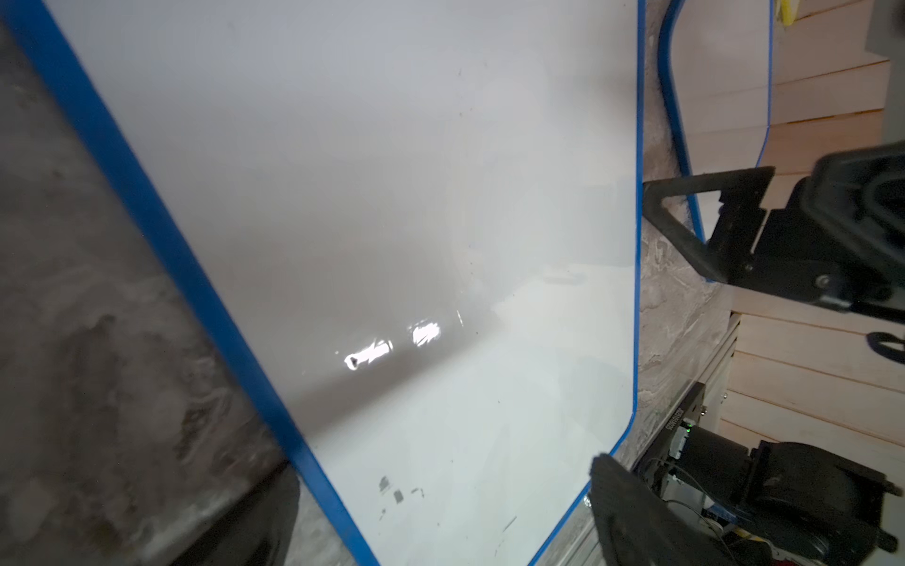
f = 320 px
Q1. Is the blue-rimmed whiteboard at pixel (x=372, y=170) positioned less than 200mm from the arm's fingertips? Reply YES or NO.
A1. YES

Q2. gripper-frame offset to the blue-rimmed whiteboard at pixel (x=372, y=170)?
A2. left: 20mm, up: 76mm, forward: 30mm

